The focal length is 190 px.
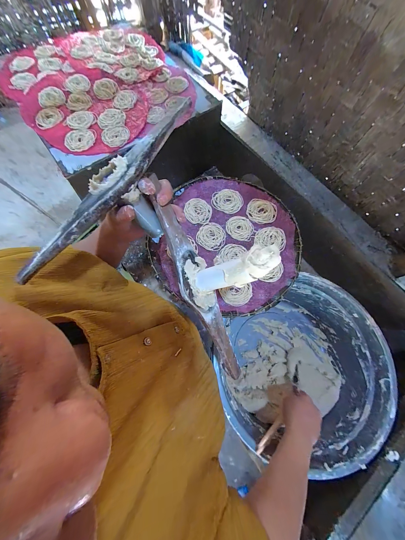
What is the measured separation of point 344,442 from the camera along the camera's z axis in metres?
0.422

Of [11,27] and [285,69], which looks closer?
[285,69]

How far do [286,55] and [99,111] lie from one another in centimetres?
58.2

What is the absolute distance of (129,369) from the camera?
0.742 feet

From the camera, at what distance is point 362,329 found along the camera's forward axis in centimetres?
49.3

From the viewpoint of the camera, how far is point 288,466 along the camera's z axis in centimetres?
32.4

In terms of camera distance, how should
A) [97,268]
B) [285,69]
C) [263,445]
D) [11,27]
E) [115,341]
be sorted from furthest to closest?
[11,27]
[285,69]
[263,445]
[97,268]
[115,341]

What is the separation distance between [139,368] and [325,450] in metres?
0.476

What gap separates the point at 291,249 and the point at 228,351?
1.052 feet

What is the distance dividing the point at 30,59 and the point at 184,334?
1007 millimetres

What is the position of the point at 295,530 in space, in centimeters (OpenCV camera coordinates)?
(12.7, 35.5, 26.1)

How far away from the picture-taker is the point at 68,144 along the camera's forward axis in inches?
20.63

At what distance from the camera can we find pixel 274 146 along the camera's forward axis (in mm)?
750

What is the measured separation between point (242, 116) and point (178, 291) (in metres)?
0.837

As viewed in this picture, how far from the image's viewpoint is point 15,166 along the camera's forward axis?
3.189ft

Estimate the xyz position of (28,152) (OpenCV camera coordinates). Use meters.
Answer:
(-0.859, -0.577, 0.942)

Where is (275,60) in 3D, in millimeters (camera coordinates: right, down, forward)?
(230, -664, 605)

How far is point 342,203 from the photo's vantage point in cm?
67.7

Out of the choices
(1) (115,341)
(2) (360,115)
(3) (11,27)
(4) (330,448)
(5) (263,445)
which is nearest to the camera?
(1) (115,341)

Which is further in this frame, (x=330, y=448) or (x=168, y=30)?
(x=168, y=30)

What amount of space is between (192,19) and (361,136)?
38.45 inches

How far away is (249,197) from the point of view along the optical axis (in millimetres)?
535

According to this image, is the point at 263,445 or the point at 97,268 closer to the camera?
the point at 97,268
